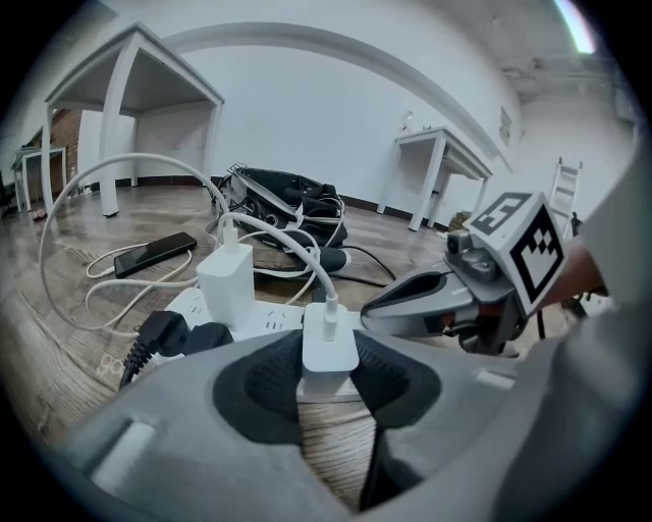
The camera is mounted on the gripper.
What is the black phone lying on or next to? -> The floor, next to a white cable
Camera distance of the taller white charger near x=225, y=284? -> 9.8 cm
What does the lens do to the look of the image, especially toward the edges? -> Fisheye distortion with dark corners
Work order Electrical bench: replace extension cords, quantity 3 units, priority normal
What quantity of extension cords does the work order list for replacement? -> 3 units
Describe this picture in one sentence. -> A gray gripper with dark pads holds a white charger at a power strip on a wooden floor, with a second gripper, a phone, cables, a black bag and white tables around it.
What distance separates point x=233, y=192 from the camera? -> 41.7 cm
